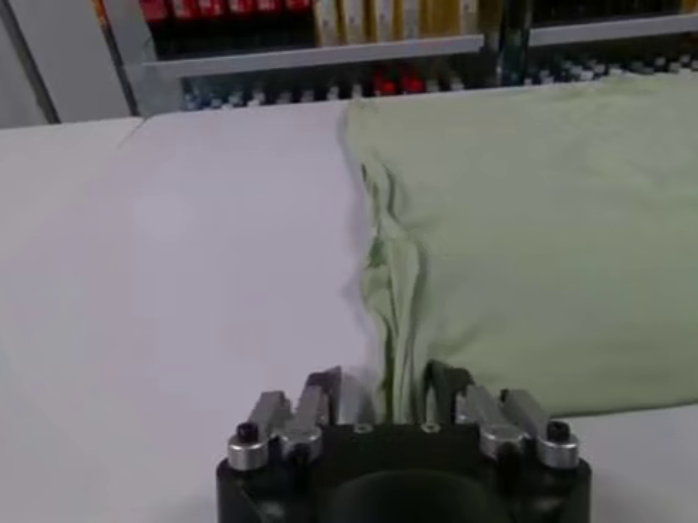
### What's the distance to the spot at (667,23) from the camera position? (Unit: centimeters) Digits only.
120.2

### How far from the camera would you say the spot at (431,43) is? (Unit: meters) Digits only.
1.217

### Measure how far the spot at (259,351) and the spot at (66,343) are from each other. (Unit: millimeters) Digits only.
126

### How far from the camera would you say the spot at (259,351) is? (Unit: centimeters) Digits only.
27.7

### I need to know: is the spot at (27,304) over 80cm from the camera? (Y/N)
N

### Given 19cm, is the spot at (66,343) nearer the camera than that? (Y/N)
N

